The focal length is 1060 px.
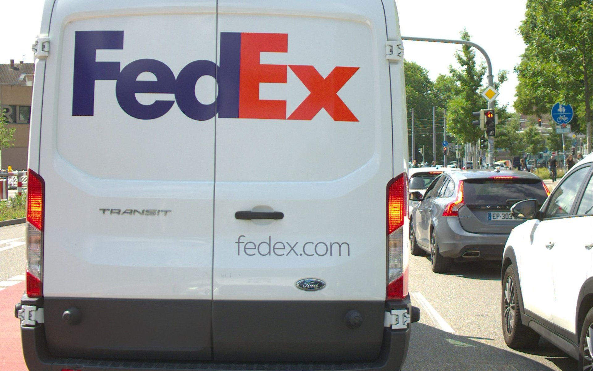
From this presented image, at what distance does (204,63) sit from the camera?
17.2ft

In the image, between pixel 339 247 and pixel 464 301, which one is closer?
pixel 339 247

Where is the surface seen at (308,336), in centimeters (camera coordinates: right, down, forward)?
(7, 74, 508)

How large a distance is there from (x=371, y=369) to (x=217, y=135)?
1.34 m

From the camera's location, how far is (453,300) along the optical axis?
12.2 m

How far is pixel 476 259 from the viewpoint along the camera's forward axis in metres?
14.3

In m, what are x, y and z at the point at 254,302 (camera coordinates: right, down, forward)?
(-0.19, 0.58, 5.13)

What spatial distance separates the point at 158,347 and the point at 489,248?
31.2 ft

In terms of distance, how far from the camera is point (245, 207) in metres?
5.18

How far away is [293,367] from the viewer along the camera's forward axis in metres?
5.11

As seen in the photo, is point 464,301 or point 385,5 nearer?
point 385,5

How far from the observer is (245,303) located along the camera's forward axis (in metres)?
5.08

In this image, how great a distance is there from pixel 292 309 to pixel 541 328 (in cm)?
373

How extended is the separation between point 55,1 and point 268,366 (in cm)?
208

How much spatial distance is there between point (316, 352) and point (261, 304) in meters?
0.35

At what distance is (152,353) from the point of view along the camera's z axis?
5.12 m

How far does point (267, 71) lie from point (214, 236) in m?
0.85

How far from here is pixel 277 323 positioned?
506 centimetres

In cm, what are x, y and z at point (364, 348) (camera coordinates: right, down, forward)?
(34, 80, 509)

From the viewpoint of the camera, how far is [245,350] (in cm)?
510
